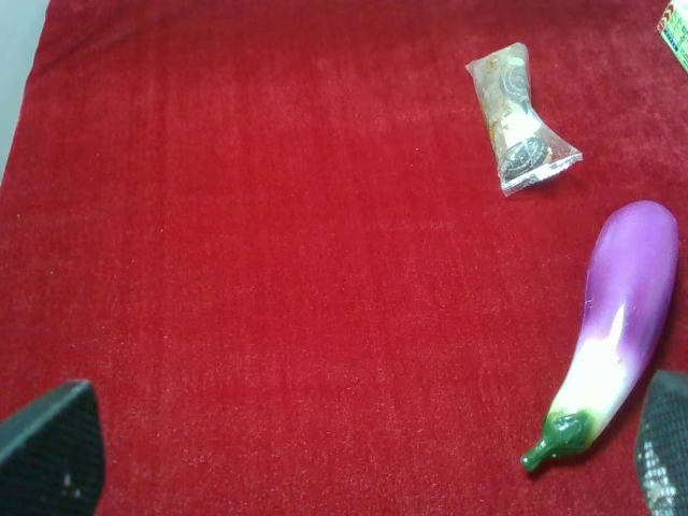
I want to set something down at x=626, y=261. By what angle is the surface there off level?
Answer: 20°.
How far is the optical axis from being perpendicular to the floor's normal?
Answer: 57°.
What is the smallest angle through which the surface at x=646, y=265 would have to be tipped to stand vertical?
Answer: 84°.
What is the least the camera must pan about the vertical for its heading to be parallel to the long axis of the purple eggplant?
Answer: 24°.
